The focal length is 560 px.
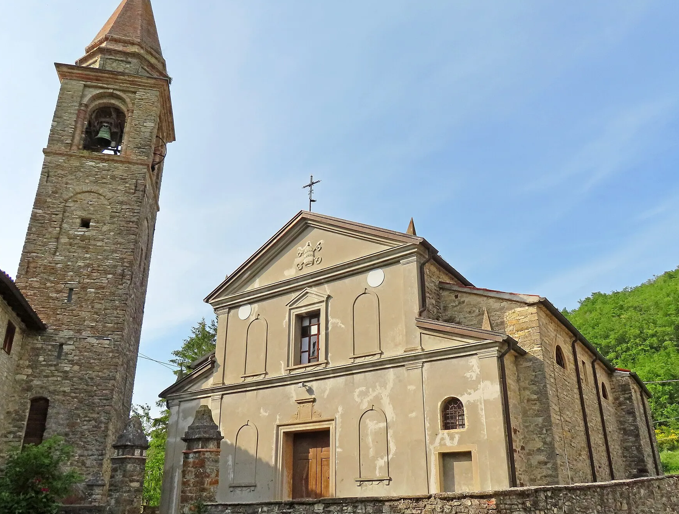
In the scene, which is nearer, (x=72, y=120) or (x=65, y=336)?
(x=65, y=336)

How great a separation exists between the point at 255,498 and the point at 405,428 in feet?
15.7

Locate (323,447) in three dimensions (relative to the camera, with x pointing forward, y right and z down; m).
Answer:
(14.59, -0.40, 5.04)

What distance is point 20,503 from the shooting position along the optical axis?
12279 mm

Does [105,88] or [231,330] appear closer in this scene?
[231,330]

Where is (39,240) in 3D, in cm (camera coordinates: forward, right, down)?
(1903, -997, -54)

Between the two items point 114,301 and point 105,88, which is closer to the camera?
point 114,301

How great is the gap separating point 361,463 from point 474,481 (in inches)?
112

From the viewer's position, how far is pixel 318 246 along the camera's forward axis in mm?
16944

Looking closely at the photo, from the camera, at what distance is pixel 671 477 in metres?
13.2

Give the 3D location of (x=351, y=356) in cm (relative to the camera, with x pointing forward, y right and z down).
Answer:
(1477, 32, 266)

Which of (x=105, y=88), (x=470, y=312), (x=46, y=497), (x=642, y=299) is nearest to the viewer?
(x=46, y=497)

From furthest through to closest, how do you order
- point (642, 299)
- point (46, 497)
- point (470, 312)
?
point (642, 299), point (470, 312), point (46, 497)

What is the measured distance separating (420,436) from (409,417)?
543 millimetres

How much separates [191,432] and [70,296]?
953 centimetres

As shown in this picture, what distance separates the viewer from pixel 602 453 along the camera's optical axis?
16.7 metres

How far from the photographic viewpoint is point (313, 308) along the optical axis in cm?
1624

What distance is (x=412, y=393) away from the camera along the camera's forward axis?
1329 cm

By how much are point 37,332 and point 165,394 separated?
4424 millimetres

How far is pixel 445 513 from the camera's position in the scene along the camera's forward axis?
778 centimetres

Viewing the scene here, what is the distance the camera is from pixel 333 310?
15778mm

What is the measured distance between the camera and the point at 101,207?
19950 millimetres

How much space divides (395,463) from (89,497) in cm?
894
